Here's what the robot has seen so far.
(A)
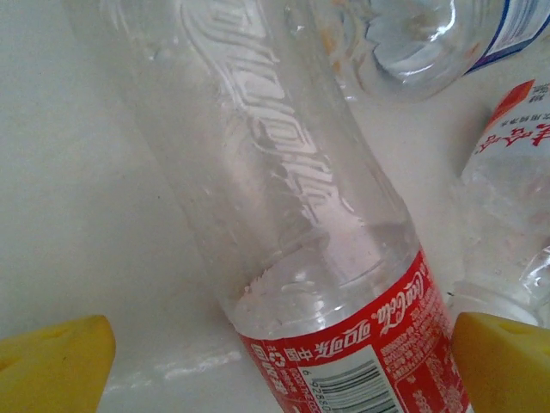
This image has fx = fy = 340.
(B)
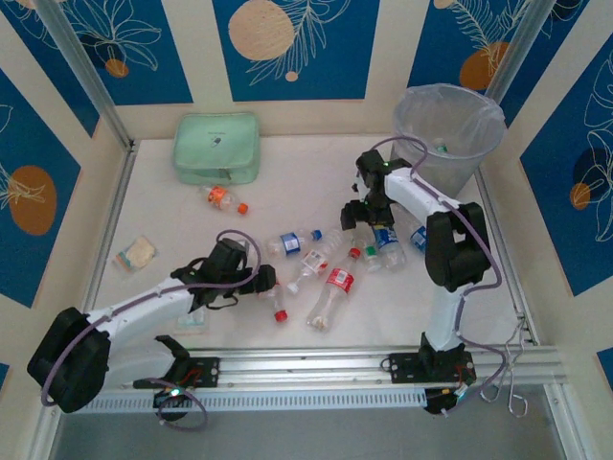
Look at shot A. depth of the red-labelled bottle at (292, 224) 0.084 m
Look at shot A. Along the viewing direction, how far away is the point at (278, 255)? 0.085 m
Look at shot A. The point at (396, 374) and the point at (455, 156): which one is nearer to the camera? The point at (396, 374)
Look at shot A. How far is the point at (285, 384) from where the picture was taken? 0.090 m
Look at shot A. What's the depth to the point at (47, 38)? 0.105 m
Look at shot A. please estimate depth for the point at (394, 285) 0.083 m
